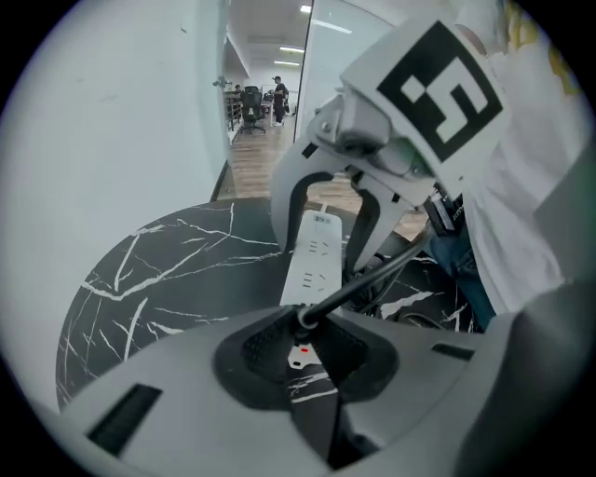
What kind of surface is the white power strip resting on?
A black marble-patterned tabletop
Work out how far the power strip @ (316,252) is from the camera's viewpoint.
Roughly 14.7 cm
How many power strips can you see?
There is one power strip.
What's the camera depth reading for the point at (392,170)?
Roughly 7.2 cm
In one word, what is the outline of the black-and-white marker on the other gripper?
Square
